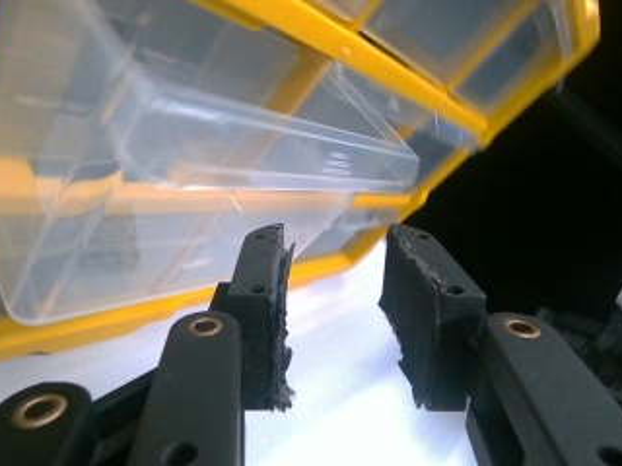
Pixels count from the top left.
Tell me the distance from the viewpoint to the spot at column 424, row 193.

~42.2 centimetres

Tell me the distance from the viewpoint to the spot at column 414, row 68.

~23.3 centimetres

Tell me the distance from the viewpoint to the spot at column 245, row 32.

~15.2 centimetres

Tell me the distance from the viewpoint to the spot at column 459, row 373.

~8.1 centimetres

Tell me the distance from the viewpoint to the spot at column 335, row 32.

~16.3 centimetres

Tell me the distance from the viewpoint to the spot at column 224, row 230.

~23.0 centimetres

